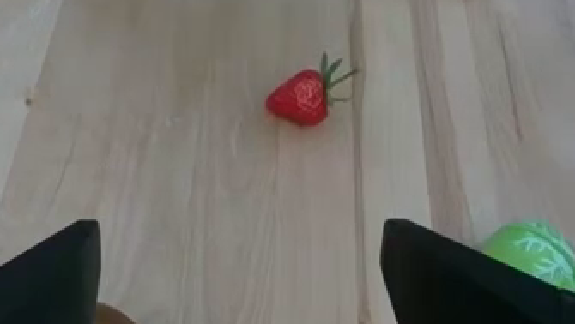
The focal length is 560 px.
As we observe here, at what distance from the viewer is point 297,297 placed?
28.7cm

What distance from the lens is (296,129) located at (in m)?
0.334

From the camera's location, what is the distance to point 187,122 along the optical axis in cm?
31.1

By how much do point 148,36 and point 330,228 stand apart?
156 millimetres

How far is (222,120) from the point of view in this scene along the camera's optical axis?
0.319m

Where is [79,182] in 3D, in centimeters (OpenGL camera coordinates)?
(-10.6, -1.1, -27.3)

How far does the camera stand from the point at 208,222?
0.946 feet

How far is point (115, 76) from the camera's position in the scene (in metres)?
0.308

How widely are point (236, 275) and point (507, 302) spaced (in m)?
0.214

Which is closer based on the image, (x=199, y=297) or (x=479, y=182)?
(x=199, y=297)

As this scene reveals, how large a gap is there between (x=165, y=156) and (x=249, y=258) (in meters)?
0.070

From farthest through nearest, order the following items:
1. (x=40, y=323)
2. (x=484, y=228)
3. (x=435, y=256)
(x=484, y=228) > (x=435, y=256) > (x=40, y=323)

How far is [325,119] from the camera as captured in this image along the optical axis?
34.5 cm

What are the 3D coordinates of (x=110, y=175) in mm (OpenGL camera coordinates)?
(-92, -7, -280)

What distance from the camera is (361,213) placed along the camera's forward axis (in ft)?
1.060

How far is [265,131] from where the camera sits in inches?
12.83

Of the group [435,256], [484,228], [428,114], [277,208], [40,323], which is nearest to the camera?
[40,323]

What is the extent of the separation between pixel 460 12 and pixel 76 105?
11.45 inches

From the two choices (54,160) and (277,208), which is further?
(277,208)

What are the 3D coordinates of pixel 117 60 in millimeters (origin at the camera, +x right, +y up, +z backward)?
(-99, 59, -313)

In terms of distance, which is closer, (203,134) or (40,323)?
(40,323)

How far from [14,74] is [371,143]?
212mm

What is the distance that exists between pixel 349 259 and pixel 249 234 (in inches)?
2.20
